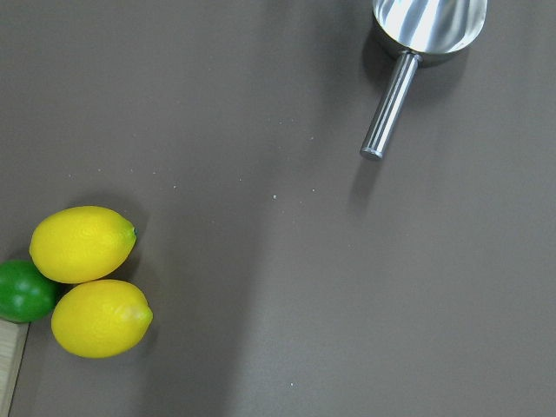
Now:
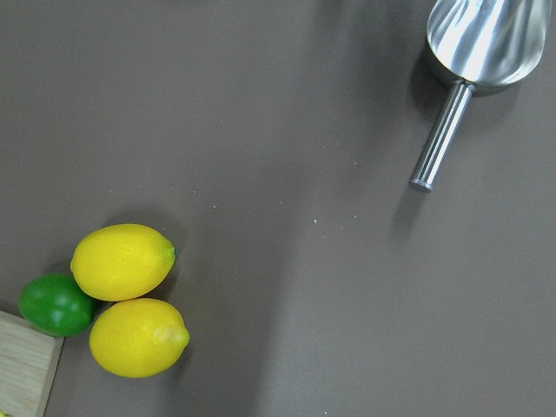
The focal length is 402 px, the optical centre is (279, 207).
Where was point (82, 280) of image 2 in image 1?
[40, 263]
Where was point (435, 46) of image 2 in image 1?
[382, 19]
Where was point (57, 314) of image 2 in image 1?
[18, 298]
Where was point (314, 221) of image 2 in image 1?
[274, 196]
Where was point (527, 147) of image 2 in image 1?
[476, 115]
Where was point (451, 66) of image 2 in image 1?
[398, 38]
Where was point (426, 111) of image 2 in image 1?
[378, 84]
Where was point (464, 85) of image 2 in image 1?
[410, 55]
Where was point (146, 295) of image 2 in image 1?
[108, 276]
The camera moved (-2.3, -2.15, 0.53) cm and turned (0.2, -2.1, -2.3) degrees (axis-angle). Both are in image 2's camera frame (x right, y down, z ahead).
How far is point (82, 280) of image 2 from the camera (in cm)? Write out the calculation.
Match in image 1: (40, 263)
Lens distortion: small
With the camera's turn undone = (40, 263) rotated by (-0.2, 2.1, 2.3) degrees = (57, 254)
Disparity in y = 254 − 280 = -26 px
Pixels from centre = 254 − 207 = 47 px
Depth = (focal length × move down − pixels from centre × move ahead) / disparity = (402 × (-2.15) − 47 × 0.53) / (-26) = (-864.3 − 24.91) / (-26) = -889.21 / (-26) = 34.2 cm
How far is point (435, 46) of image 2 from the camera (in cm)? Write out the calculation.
Match in image 1: (382, 19)
Lens distortion: small
With the camera's turn undone = (382, 19) rotated by (-0.2, 2.1, 2.3) degrees = (405, 23)
Disparity in x = 405 − 435 = -30 px
Pixels from centre = 405 − 279 = 126 px
Depth = (focal length × move right − pixels from centre × move ahead) / disparity = (402 × (-2.3) − 126 × 0.53) / (-30) = (-924.6 − 66.78) / (-30) = -991.38 / (-30) = 33.0 cm
